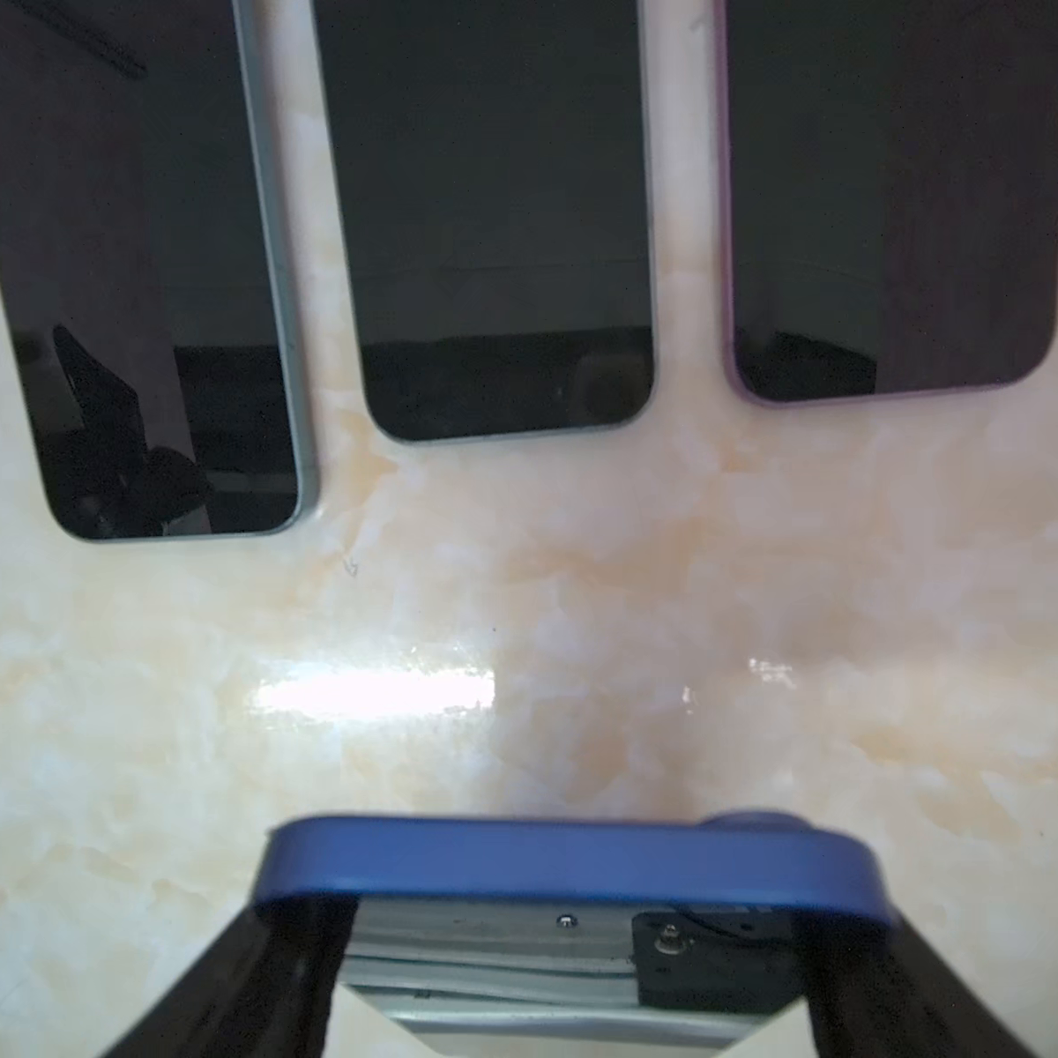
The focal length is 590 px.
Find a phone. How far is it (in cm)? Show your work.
Pixel: (480, 97)
Endpoints: (342, 222), (648, 205)
Size in the image = √((648 − 342)² + (222 − 205)²) = 306 px
Physical size ≈ 6.9 cm
Depth = focal length × physical size ÷ size in the image = 590 × 6.9 ÷ 306 = 13.3 cm
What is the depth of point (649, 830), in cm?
6.2
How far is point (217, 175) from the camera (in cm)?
13.5
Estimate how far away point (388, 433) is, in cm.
14.4
